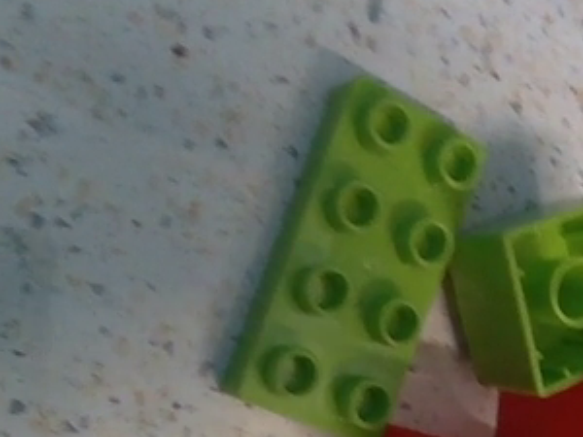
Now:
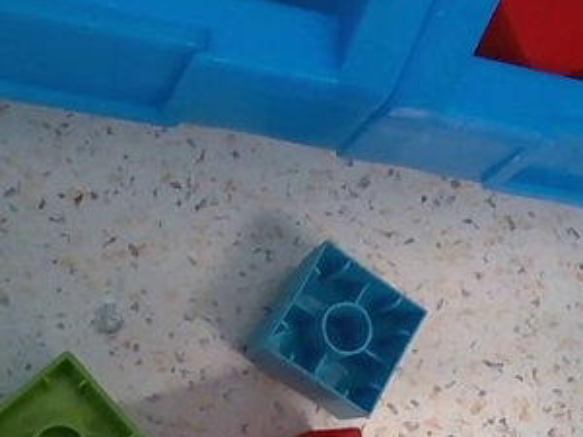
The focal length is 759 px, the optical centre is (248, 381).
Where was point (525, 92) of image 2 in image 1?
out of view
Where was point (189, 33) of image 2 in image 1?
out of view
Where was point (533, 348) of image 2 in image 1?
out of view
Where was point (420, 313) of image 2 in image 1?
out of view
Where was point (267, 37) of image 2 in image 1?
out of view
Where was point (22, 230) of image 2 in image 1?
[560, 39]
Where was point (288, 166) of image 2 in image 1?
out of view
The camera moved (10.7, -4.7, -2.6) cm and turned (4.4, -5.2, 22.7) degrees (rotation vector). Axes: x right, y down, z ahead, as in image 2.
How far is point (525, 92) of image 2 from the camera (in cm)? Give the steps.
Match in image 1: out of view, so can't triangulate
Depth by eye ~ 16.6 cm
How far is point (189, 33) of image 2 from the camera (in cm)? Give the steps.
Match in image 1: out of view, so can't triangulate
Depth by eye ~ 14.6 cm
